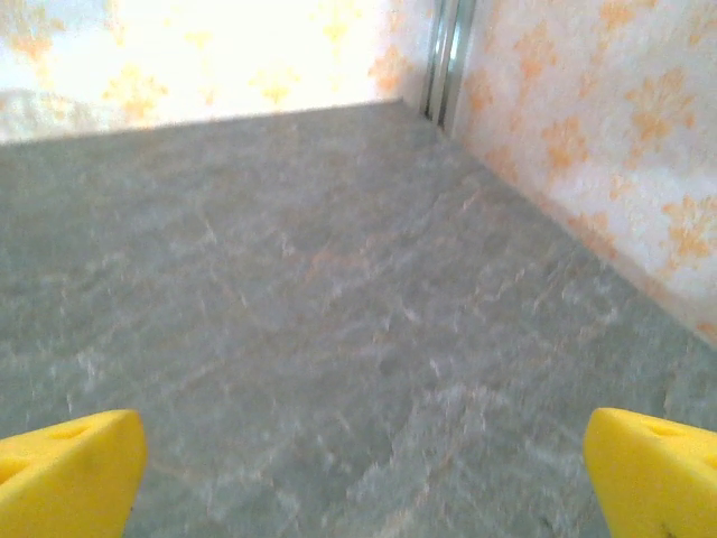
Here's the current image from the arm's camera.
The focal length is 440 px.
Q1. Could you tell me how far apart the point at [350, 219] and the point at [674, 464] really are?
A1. ~303 mm

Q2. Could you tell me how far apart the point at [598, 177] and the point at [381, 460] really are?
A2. ~321 mm

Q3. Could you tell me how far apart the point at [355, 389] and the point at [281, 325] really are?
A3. ~63 mm

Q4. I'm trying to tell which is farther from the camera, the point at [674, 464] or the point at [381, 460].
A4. The point at [381, 460]

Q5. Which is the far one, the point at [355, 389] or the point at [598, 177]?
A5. The point at [598, 177]

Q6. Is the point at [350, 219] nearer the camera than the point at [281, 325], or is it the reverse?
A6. The point at [281, 325]

